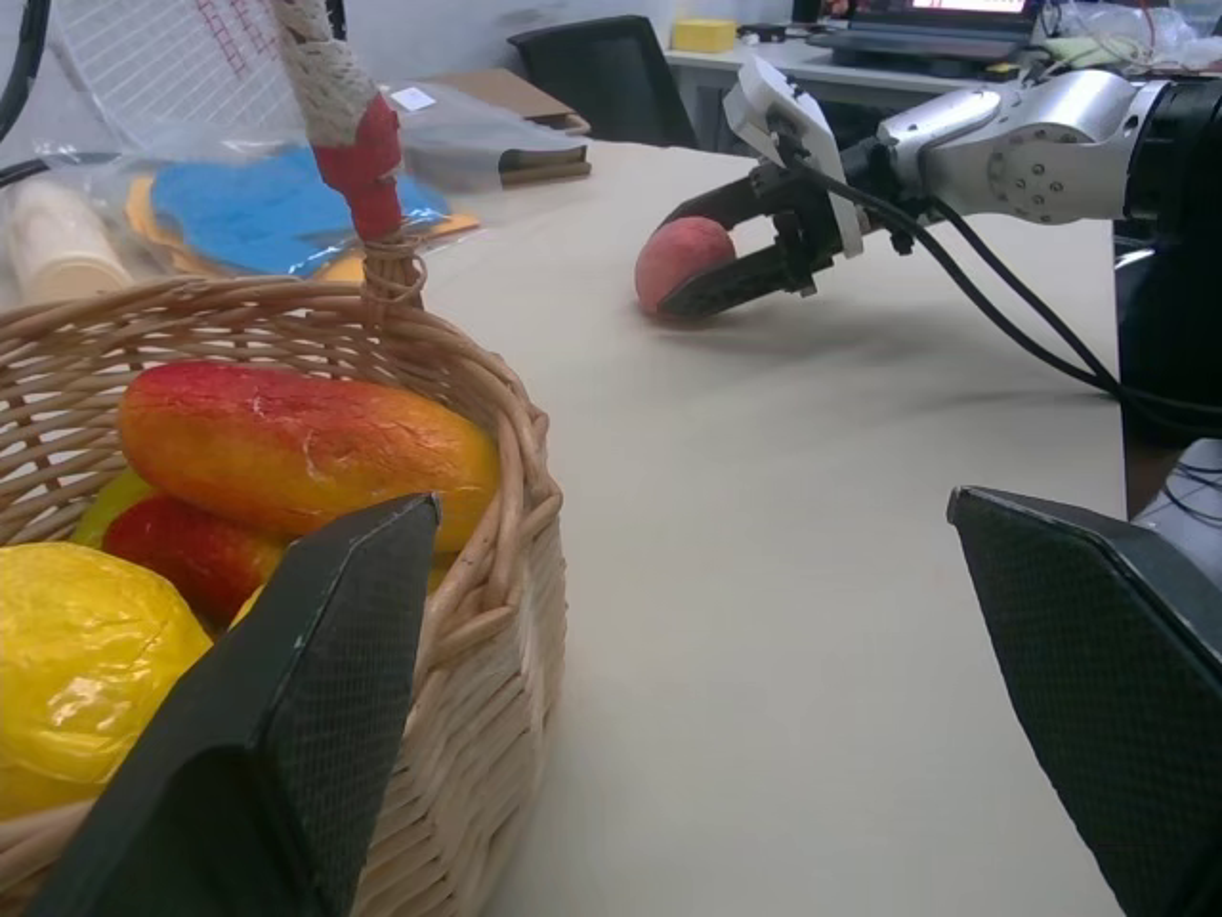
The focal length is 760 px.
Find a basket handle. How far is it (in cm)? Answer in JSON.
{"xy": [350, 119], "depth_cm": 19.1}
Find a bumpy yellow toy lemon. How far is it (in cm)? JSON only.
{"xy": [100, 635], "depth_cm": 15.5}
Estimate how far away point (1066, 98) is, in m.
0.349
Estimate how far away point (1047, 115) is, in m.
0.345
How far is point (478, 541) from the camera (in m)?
0.149
